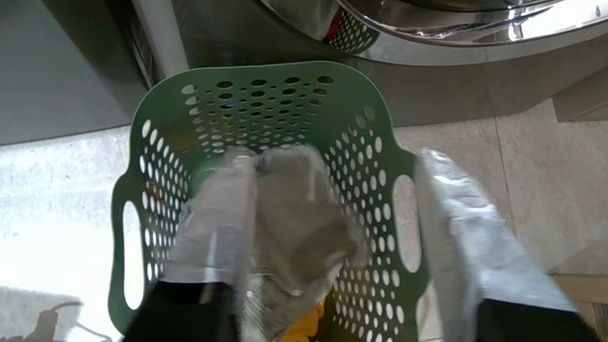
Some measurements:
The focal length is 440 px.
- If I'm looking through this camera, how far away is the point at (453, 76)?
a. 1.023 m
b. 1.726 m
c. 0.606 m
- c
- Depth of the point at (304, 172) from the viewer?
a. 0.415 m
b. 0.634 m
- b
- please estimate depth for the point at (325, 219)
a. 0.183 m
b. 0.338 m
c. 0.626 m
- c
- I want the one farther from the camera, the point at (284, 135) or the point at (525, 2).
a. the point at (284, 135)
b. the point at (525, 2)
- a
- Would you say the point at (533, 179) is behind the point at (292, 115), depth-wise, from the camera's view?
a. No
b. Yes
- b
